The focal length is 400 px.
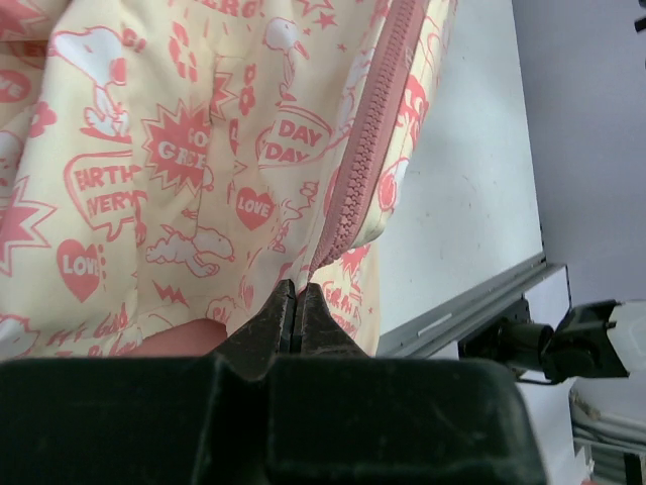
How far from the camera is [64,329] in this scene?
18.2 centimetres

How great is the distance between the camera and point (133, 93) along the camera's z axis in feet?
0.665

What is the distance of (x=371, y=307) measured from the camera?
14.51 inches

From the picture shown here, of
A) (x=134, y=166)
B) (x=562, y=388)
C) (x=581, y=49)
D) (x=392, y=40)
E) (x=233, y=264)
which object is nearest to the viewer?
(x=392, y=40)

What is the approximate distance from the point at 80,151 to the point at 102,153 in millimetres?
11

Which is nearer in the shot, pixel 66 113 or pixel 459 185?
pixel 66 113

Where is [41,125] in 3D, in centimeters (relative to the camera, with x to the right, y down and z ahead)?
(-11.5, -5.1, 16.5)

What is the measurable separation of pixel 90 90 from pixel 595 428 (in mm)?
908

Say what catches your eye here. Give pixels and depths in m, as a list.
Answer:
- zipper (363, 162): 0.145 m

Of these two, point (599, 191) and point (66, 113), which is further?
point (599, 191)

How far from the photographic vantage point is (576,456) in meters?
0.741

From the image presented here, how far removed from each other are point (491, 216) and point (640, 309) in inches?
7.86

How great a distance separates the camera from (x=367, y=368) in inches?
1.33

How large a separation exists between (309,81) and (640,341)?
42.7 centimetres

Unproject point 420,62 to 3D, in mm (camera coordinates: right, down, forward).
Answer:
(44, -76, 163)

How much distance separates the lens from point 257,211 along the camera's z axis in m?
0.234

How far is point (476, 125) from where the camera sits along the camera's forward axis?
1.761 ft

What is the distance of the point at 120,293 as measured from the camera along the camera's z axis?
0.676 feet
